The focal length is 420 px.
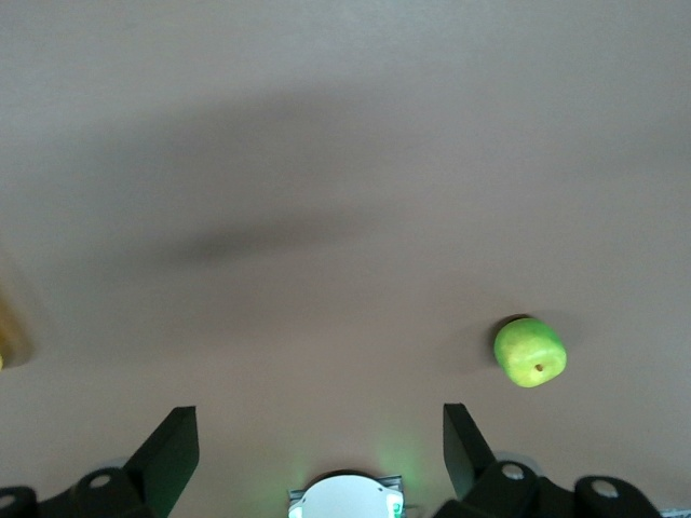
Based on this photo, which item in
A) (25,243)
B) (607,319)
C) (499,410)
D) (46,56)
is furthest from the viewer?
(499,410)

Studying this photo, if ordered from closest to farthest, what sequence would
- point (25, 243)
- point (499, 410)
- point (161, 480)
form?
point (161, 480) < point (25, 243) < point (499, 410)

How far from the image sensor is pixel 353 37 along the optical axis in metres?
0.389

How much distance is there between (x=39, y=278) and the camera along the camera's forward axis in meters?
0.489

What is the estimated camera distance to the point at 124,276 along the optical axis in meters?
0.492

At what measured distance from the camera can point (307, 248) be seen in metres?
0.486

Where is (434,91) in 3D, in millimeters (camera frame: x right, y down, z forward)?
(86, -168, 413)

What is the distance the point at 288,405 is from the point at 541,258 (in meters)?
0.392

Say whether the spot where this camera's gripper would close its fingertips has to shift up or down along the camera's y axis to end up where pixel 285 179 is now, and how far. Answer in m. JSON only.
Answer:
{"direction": "up", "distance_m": 0.147}

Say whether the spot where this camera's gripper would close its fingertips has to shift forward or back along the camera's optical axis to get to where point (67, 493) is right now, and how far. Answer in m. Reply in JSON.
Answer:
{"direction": "back", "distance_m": 0.062}

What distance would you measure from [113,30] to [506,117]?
15.18 inches

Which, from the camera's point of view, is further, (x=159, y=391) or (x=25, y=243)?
(x=159, y=391)

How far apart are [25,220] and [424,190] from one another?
1.449 ft

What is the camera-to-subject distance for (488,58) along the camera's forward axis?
401 mm

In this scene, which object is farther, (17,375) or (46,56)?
(17,375)

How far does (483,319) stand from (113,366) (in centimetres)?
49.2

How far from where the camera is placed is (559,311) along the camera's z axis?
540 millimetres

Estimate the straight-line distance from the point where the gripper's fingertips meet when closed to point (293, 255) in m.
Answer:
0.336

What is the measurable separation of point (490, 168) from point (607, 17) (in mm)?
169

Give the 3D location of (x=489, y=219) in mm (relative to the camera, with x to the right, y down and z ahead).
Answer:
(162, -47, 478)

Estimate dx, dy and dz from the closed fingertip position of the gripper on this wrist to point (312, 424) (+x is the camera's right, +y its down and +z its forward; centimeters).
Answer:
(-4.2, 18.2, 45.1)

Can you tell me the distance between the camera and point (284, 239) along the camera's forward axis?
479 mm

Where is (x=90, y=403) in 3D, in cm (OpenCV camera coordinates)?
(-36.1, 20.0, 58.0)

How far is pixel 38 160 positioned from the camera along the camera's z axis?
42.8cm

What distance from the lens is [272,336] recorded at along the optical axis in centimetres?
54.0

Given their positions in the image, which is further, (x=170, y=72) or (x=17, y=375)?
(x=17, y=375)

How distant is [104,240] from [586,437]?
0.742 metres
